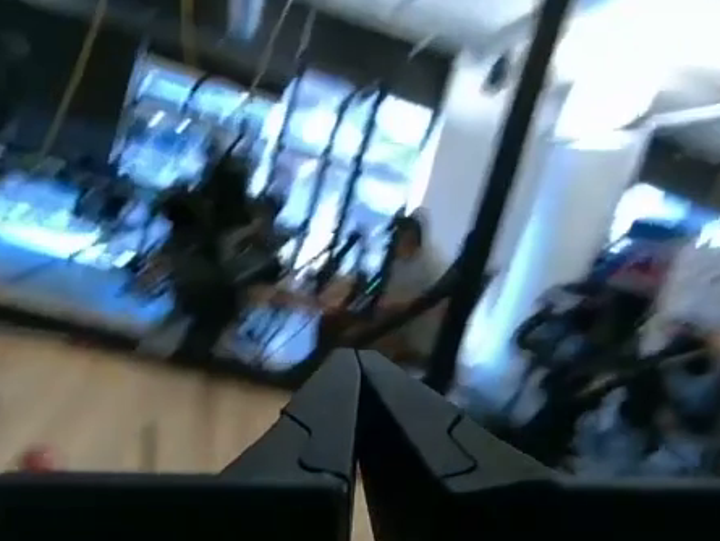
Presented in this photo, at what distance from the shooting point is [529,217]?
4.089 metres

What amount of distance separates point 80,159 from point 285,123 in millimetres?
1537

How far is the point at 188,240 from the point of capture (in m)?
0.597

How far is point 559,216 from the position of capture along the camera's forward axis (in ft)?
13.535

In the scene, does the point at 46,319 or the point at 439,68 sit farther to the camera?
the point at 439,68

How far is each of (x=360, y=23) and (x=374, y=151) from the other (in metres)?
0.959

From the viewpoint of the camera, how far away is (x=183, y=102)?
3.815 meters

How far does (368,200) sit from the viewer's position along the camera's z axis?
4085mm

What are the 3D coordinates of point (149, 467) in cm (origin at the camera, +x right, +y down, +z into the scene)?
(-21.2, 19.8, 50.3)

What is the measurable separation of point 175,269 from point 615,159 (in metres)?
4.230

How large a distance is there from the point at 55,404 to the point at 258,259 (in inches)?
11.34

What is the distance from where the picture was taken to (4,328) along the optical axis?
75.0 cm

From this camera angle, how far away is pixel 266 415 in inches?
29.40

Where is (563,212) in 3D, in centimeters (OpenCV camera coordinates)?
(152.2, -42.9, 412.9)

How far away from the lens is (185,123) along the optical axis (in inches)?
150.76

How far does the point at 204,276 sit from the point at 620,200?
13.770ft

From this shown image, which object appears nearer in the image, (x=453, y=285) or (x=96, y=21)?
(x=453, y=285)

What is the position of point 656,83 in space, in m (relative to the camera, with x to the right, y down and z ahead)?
(1.991, -1.263, 3.780)

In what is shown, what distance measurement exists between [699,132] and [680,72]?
0.488m

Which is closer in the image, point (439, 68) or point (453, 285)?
point (453, 285)

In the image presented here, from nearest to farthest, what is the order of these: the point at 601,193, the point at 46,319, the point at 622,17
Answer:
the point at 46,319 → the point at 622,17 → the point at 601,193

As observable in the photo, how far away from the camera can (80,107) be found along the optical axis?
11.980 ft

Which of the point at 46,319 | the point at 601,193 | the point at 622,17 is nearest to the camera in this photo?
the point at 46,319
